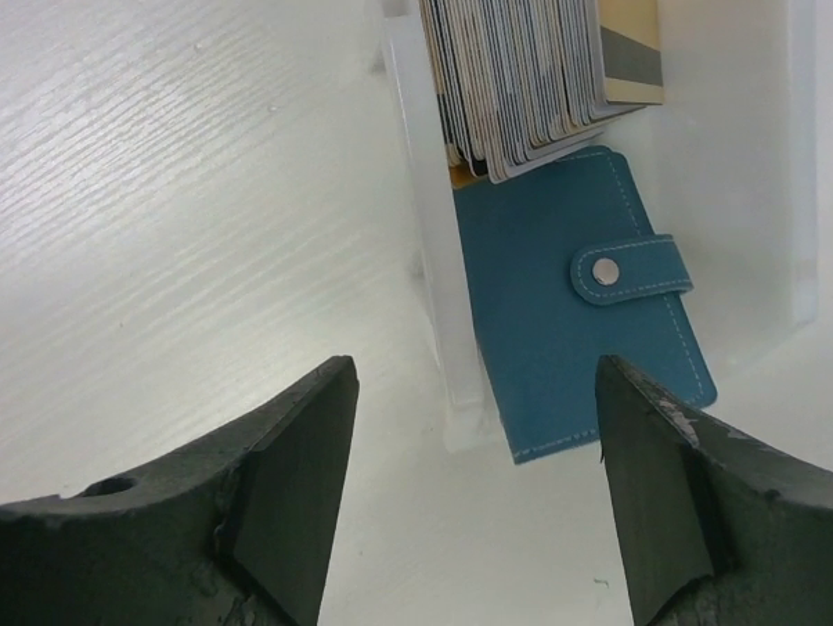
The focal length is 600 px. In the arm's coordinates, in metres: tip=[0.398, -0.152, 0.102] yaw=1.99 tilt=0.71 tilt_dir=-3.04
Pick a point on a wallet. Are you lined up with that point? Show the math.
Wallet: pixel (577, 276)
Going straight down, the gripper lands at: (459, 350)
Error right in the image ≈ 0.048 m
Error up in the image ≈ 0.012 m
Image right, in the arm's axes = (cos(yaw), sin(yaw)) = (cos(1.99), sin(1.99)) = (-0.407, 0.913)
Image up, in the arm's axes = (-sin(yaw), cos(yaw)) = (-0.913, -0.407)
Move = error right × image right + error up × image up = 0.048 × (-0.407, 0.913) + 0.012 × (-0.913, -0.407) = (-0.030, 0.039) m
Target = tip + move = (0.398, -0.152) + (-0.030, 0.039) = (0.368, -0.113) m
Length of the move = √((-0.030)² + 0.039²) = 0.049 m
Lined up (within 0.02 m)? 0.049 ≥ 0.02, so no
